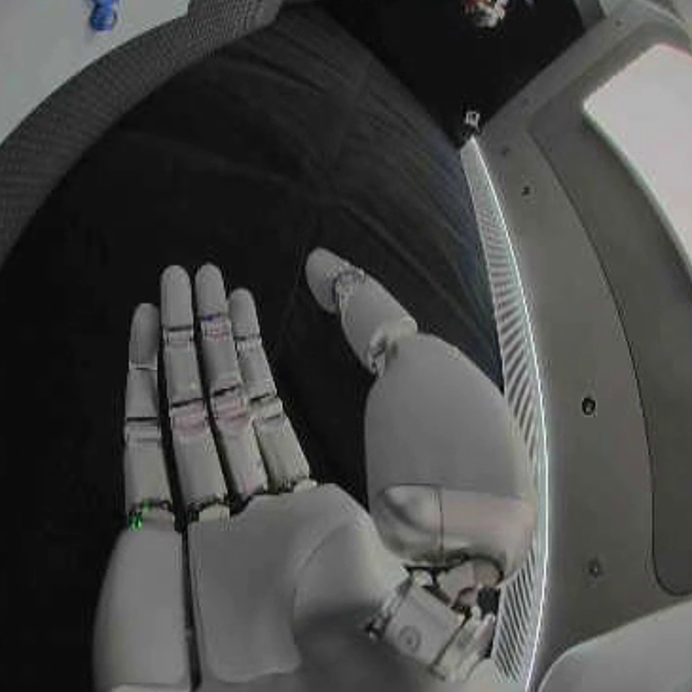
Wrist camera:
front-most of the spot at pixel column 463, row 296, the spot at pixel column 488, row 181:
The spot at pixel column 463, row 296.
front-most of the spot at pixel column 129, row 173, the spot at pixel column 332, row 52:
The spot at pixel column 129, row 173.
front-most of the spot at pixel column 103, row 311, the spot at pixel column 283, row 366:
The spot at pixel column 103, row 311.
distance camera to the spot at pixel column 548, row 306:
1.43 metres.
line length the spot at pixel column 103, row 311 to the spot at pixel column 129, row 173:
0.35 metres.
